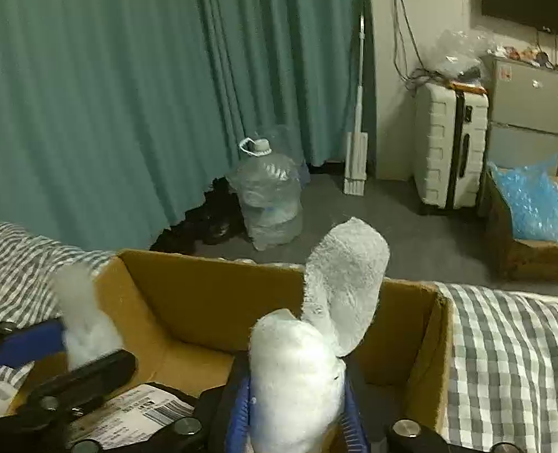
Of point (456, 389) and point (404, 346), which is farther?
point (456, 389)

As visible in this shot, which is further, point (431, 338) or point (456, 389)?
point (456, 389)

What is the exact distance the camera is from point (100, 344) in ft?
0.45

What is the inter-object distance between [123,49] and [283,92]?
0.92 m

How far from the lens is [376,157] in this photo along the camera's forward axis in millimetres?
1829

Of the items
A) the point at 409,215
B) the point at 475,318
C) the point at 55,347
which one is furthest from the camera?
the point at 409,215

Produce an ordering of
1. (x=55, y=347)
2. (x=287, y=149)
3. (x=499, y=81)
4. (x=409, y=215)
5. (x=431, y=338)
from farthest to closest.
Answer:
1. (x=287, y=149)
2. (x=409, y=215)
3. (x=499, y=81)
4. (x=431, y=338)
5. (x=55, y=347)

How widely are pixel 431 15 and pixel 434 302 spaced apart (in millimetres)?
1715

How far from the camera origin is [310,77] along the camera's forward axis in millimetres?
1716

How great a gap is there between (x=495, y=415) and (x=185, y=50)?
69.81 inches

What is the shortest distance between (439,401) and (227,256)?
54.55 inches

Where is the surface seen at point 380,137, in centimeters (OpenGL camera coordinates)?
(54.2, 49.1, -176.4)

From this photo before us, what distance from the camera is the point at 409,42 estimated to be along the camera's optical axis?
1.44 metres

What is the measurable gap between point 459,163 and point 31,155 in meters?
1.59

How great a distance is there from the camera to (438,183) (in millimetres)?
1420

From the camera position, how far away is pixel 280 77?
5.748 ft

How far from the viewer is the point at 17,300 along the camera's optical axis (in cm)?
37.3

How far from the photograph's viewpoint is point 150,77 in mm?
1300

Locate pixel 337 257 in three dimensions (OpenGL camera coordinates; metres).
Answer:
(0.018, -0.009, -0.103)

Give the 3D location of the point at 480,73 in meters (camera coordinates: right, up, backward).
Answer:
(0.813, 0.670, -1.147)

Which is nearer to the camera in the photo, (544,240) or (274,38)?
(544,240)

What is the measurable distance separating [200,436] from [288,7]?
1.91 m

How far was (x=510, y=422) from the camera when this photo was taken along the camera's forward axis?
0.566 ft
